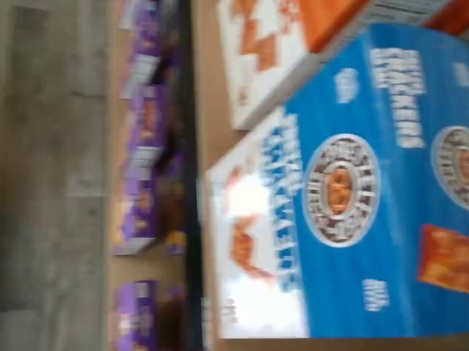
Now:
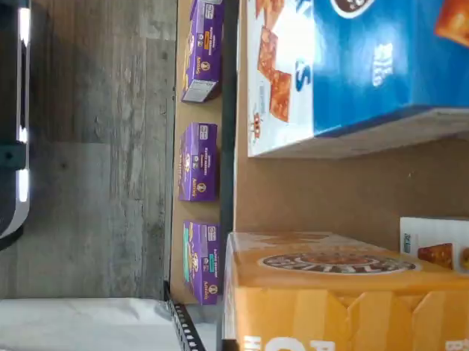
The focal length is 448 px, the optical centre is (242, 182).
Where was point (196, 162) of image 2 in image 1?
[135, 323]
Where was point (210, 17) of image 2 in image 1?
[143, 180]
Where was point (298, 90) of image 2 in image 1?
[284, 292]
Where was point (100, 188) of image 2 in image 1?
out of view
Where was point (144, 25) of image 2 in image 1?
[71, 186]
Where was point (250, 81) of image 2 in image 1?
[219, 267]
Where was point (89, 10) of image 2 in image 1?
[12, 175]
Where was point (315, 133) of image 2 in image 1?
[310, 335]
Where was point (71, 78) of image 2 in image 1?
out of view
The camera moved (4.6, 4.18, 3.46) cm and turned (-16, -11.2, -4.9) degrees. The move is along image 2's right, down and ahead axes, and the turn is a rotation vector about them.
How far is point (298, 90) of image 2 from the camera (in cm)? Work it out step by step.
Same point in image 1: (284, 292)
Lens distortion: small
Corrected for the turn = (284, 292) rotated by (16, 11.2, 4.9) degrees = (369, 173)
Disparity in y = 173 - 90 = 83 px
Pixels from centre = 173 - 182 = -9 px
Depth = (focal length * move down - pixels from centre * move ahead) / disparity = (448 * 4.18 - (-9) * 3.46) / 83 = (1872.64 - (-31.14)) / 83 = 1903.78 / 83 = 22.9 cm
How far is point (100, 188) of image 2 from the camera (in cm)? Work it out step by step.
Same point in image 1: out of view, so can't triangulate
Estimated depth ≈ 100.5 cm
